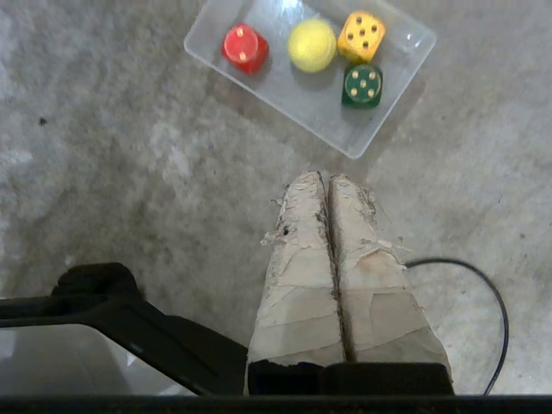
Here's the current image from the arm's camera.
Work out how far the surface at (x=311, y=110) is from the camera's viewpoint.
approximately 0.535 m
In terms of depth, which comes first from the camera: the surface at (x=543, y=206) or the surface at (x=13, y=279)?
the surface at (x=543, y=206)
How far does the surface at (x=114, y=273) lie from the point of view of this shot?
approximately 0.535 m
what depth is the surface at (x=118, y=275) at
approximately 0.541 m
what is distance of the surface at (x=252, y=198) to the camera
approximately 0.562 m
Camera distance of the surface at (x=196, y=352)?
approximately 0.398 m
